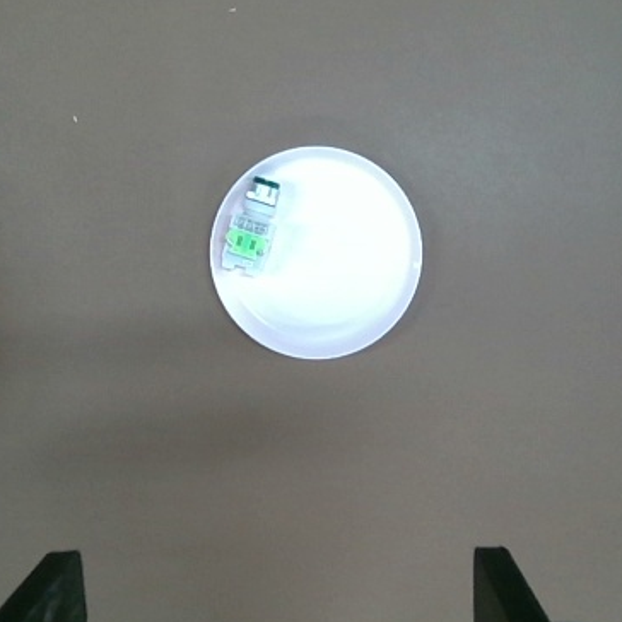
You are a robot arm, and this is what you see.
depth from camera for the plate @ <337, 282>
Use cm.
59.3 centimeters or so.
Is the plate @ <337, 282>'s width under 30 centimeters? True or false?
true
